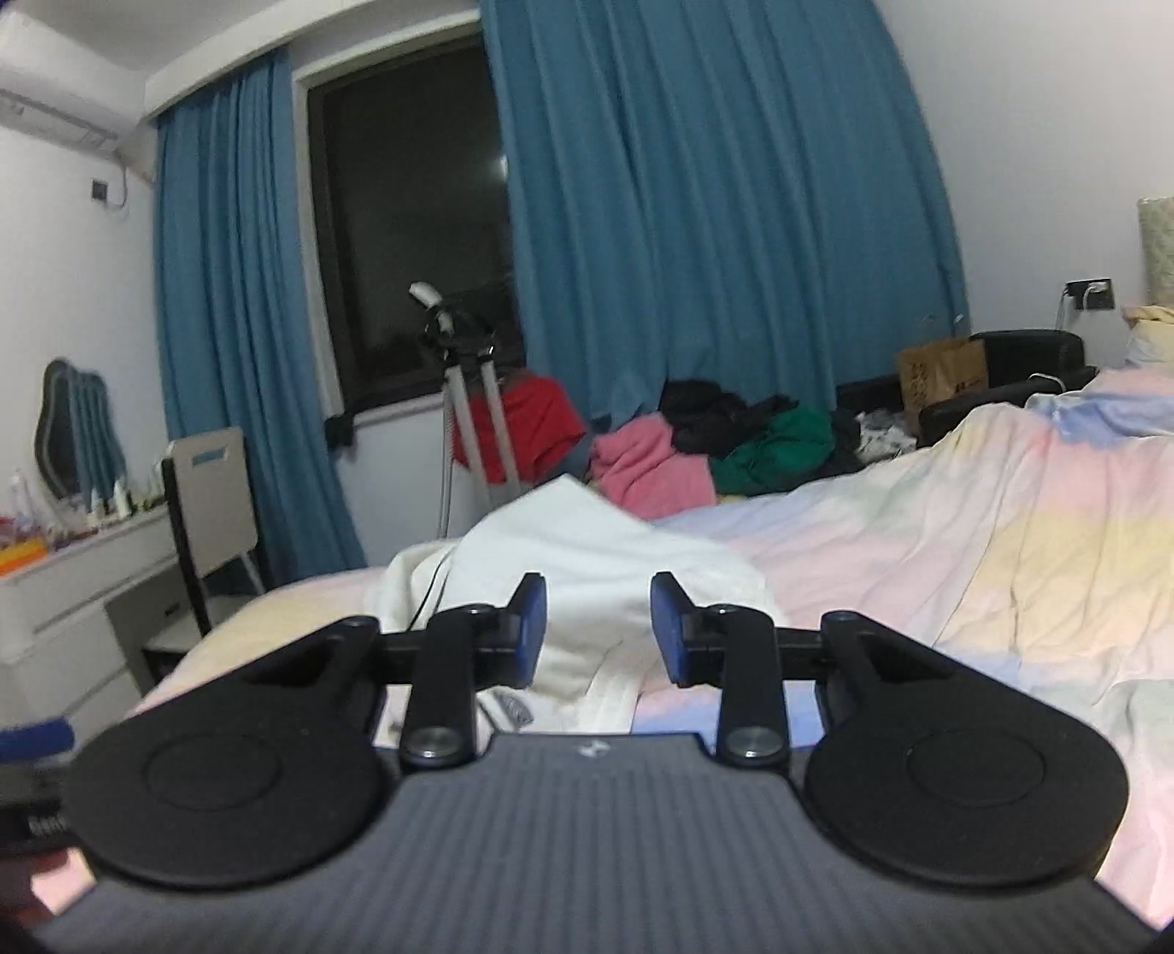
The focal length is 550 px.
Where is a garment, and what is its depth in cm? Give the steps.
Location: (637, 468)
Endpoints: (596, 480), (700, 455)
Size in pixels = √((700 − 596)² + (480 − 455)²) = 107 px
Physical size ≈ 29.8 cm
Depth = focal length × physical size ÷ size in pixels = 550 × 29.8 ÷ 107 = 153.2 cm
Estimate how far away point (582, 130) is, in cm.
159.6
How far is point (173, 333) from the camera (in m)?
1.854
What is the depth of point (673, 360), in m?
1.736
